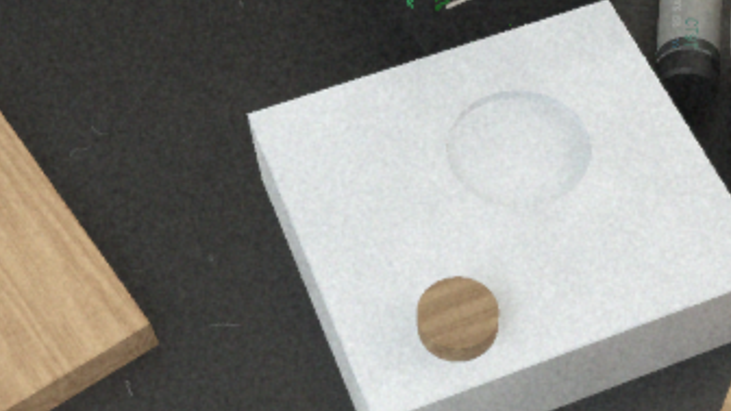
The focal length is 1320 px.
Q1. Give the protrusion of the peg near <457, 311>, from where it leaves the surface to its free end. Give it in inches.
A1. About 0.3 in

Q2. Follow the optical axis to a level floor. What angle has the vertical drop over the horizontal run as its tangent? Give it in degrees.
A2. About 56 deg

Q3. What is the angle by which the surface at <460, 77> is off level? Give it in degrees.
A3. About 0 deg

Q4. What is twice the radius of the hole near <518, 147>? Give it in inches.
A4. About 1.5 in

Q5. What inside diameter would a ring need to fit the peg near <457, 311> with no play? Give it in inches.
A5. About 0.8 in

